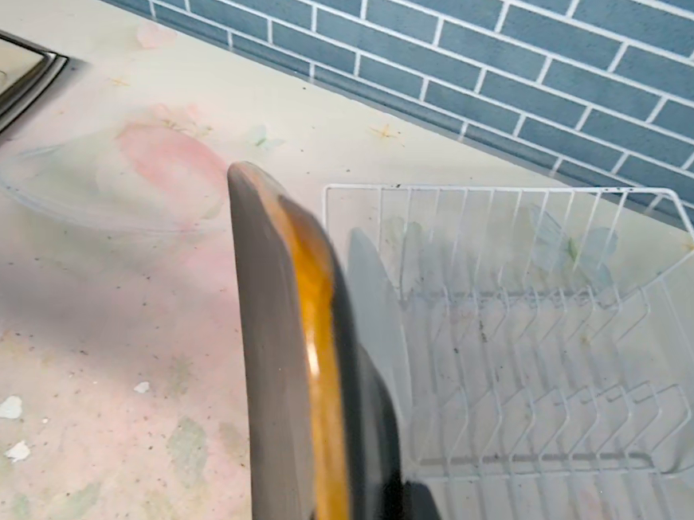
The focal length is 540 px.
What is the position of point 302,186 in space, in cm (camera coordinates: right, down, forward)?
(-4.9, -7.8, 60.5)

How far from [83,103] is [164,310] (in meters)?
0.287

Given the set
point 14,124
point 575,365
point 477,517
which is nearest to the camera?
point 477,517

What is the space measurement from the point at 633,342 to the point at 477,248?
17.6 centimetres

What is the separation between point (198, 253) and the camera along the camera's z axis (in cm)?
55.0

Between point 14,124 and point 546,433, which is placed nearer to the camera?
point 546,433

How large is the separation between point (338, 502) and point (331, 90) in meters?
0.672

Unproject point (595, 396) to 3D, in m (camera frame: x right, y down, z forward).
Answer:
(0.234, 0.118, 0.512)

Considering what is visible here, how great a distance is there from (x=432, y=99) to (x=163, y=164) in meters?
0.334

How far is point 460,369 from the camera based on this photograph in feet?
1.673

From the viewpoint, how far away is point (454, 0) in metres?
0.561

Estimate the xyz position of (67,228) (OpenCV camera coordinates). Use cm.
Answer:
(-27.9, -3.1, 54.9)

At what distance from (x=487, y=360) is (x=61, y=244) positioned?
0.426 meters

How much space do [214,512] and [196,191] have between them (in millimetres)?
298

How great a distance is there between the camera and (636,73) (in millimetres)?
542

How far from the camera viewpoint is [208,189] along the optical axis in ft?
1.939

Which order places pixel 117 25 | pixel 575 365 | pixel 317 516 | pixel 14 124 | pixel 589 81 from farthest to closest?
pixel 117 25
pixel 14 124
pixel 589 81
pixel 575 365
pixel 317 516

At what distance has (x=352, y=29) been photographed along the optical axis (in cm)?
64.1

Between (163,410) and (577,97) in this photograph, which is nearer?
(163,410)

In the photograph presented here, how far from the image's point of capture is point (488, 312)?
0.546m

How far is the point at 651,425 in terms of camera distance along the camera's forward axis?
500mm

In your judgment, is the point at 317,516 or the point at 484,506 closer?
the point at 317,516

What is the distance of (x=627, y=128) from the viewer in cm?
59.3
